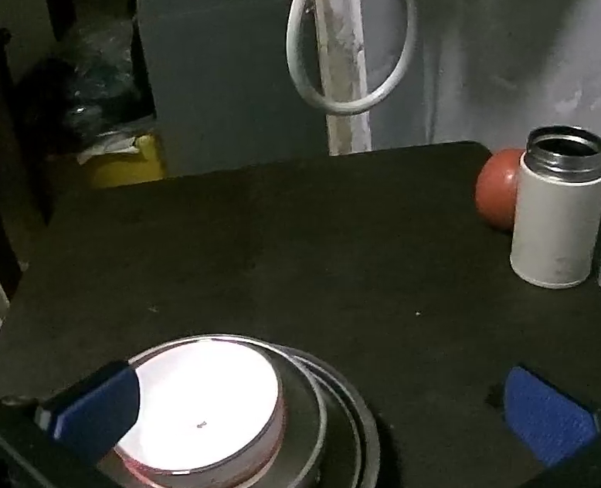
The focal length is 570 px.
Find the matte black worktop. Give the pixel, then the depth in cm.
<316, 257>, 47.3 centimetres

Which one is more in the foreground, the surface at <69, 245> or the surface at <477, 123>? Reply in plain English.
The surface at <69, 245> is nearer the lens.

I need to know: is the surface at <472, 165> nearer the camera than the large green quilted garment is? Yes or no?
This photo doesn't show any large green quilted garment.

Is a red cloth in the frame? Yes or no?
no

Locate the white steel-rimmed flask and estimate the distance from the camera (cm).
<561, 208>, 37.1 centimetres

